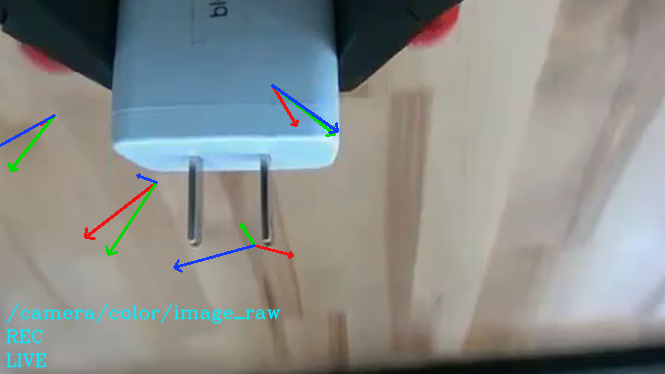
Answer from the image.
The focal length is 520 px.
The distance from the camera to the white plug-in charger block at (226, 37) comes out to 8 centimeters.
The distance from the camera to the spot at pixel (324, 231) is 29 centimeters.
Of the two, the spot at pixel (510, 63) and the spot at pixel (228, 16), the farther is the spot at pixel (510, 63).
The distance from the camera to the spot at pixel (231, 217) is 27 centimeters.
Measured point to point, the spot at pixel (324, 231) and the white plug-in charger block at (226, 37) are 21 centimeters apart.
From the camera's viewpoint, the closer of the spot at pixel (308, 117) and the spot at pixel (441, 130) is the spot at pixel (308, 117).
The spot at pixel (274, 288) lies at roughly 32 centimeters from the camera.
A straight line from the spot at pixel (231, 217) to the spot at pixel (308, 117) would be 20 centimeters long.
